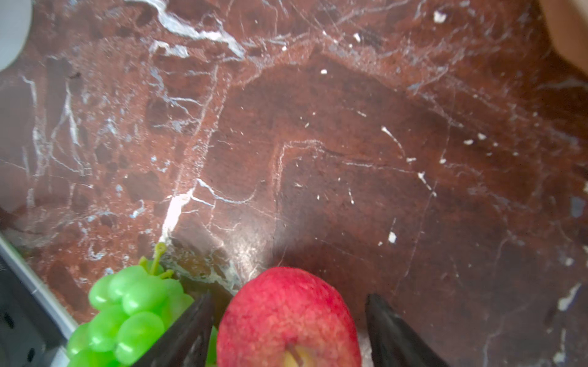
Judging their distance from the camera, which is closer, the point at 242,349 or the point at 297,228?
the point at 242,349

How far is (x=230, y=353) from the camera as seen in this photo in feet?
0.256

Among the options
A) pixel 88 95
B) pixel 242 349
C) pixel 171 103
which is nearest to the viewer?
pixel 242 349

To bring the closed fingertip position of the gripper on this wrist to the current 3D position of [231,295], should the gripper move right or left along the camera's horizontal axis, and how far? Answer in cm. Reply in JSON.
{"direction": "left", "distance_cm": 3.3}

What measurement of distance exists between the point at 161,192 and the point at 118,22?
142 mm

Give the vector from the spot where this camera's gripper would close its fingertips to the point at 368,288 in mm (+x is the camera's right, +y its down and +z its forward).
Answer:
(46, 2, 18)

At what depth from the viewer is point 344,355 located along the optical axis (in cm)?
7.3

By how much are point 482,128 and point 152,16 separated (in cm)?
23.3

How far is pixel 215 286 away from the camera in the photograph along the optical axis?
135mm

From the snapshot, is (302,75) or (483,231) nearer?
(483,231)

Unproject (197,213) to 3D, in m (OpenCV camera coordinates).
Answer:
(-0.060, 0.019, 0.141)

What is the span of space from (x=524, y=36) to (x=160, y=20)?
22.8cm

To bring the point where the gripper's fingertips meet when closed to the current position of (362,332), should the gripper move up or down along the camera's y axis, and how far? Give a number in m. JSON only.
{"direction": "down", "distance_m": 0.024}

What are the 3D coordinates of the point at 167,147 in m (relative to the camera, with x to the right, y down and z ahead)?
(-0.087, -0.026, 0.151)

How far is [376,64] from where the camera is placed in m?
0.118

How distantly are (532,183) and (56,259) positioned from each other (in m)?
0.324

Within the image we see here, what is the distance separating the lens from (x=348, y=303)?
11.4 cm

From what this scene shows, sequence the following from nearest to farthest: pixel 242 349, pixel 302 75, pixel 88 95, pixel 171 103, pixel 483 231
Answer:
pixel 242 349
pixel 483 231
pixel 302 75
pixel 171 103
pixel 88 95

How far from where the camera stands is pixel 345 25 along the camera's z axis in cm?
12.4

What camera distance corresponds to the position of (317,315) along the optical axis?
0.076 metres

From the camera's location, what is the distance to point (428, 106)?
110 mm

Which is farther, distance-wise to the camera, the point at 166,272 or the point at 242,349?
the point at 166,272

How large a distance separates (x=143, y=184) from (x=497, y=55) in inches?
8.91

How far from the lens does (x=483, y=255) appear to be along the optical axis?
0.330ft

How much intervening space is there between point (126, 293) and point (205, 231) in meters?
0.049

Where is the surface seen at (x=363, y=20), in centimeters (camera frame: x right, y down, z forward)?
(4.5, -9.1, 12.2)

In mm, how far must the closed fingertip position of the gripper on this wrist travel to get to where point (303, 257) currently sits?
31
